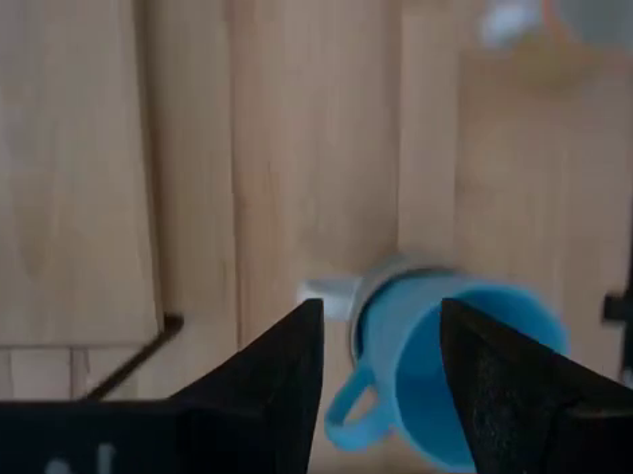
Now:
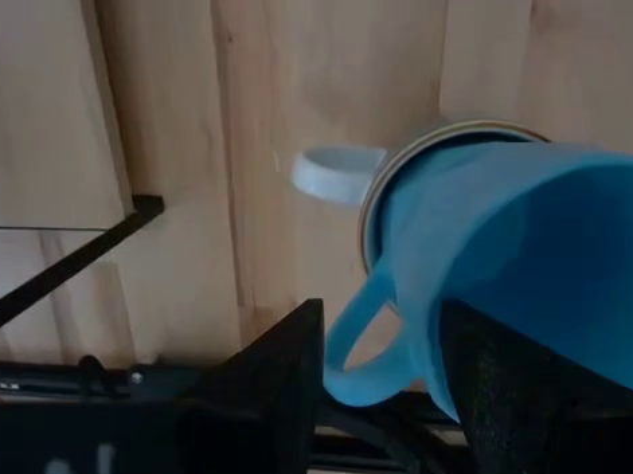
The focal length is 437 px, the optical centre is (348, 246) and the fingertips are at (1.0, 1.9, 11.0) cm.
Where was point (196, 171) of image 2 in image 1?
[212, 296]
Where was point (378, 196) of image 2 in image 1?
[359, 311]
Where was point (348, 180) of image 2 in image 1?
[337, 300]
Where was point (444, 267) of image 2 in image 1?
[400, 351]
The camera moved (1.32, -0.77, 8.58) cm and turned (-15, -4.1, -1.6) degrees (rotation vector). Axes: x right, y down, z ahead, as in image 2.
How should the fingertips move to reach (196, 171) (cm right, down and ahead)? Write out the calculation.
Match in image 1: (212, 296)
Lens distortion: small
Corrected for the turn = (212, 296) rotated by (15, 4.1, 1.6) degrees = (245, 178)
Parallax in x = 245 - 196 = 49 px
Pixels from centre = 245 - 348 = -103 px
Depth = (focal length · move right - pixels from centre · move ahead) / parallax = (437 · 1.32 - (-103) · 8.58) / 49 = (576.84 - (-883.74)) / 49 = 1460.58 / 49 = 29.8 cm
Right of the camera = (x - centre x) · depth / focal length = (196 - 348) · 29.8 / 437 = -10.4 cm
Down from the camera = (y - centre y) · depth / focal length = (171 - 246) · 29.8 / 437 = -5.1 cm
Offset = (right, down, depth) - fingertips = (-10.4, -5.1, 29.8) - (1.0, 1.9, 11.0) = (-11.4, -7.0, 18.8) cm
Between the fingers? no
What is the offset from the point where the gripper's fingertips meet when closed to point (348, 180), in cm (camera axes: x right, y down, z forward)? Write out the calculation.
Match in image 1: (337, 300)
Lens distortion: small
Corrected for the turn = (337, 300) rotated by (15, 4.1, 1.6) degrees = (369, 185)
Parallax in x = 369 - 348 = 21 px
Pixels from centre = 369 - 348 = 21 px
Depth = (focal length · move right - pixels from centre · move ahead) / parallax = (437 · 1.32 - 21 · 8.58) / 21 = (576.84 - 180.18) / 21 = 396.66 / 21 = 18.9 cm
Right of the camera = (x - centre x) · depth / focal length = (348 - 348) · 18.9 / 437 = 0.0 cm
Down from the camera = (y - centre y) · depth / focal length = (180 - 246) · 18.9 / 437 = -2.9 cm
Offset = (right, down, depth) - fingertips = (0.0, -2.9, 18.9) - (1.0, 1.9, 11.0) = (-1.0, -4.8, 7.9) cm
Between the fingers? no
